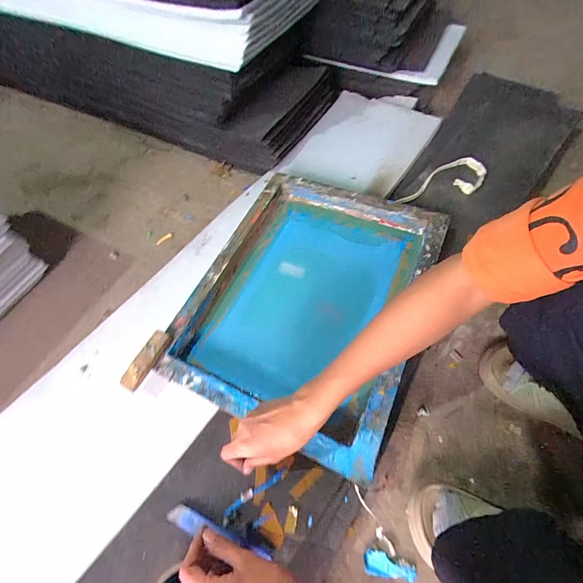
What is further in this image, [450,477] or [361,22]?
[361,22]

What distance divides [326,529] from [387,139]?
86.6 centimetres

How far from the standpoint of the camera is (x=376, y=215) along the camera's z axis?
0.60m

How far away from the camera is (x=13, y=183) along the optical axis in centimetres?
80.7

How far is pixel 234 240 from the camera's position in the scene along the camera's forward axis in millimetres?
591

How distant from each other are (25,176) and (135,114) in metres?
0.33

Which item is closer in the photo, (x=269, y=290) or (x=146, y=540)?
(x=146, y=540)

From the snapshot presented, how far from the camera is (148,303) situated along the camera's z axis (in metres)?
0.58

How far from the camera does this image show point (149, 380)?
50.2cm

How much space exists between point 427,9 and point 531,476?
3.483 feet

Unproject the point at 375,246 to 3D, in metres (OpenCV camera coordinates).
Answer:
(0.159, -0.085, 0.593)

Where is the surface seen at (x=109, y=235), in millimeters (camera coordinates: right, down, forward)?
(-423, -131, 730)

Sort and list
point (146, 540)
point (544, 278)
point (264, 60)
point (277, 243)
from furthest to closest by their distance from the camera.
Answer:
point (264, 60) → point (277, 243) → point (146, 540) → point (544, 278)

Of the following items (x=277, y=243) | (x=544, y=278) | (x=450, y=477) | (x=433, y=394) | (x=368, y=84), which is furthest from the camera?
(x=368, y=84)

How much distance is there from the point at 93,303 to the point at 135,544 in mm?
456

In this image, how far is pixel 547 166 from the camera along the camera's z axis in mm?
733

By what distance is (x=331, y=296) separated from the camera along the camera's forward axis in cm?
56.7

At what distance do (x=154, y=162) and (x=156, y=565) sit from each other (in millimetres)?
846

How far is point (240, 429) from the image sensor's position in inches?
13.63

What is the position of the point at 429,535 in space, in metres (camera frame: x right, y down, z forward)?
(0.177, 0.312, 0.400)

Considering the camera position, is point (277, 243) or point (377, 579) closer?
point (377, 579)

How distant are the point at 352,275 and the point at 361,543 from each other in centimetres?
40.3

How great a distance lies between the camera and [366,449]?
15.31 inches
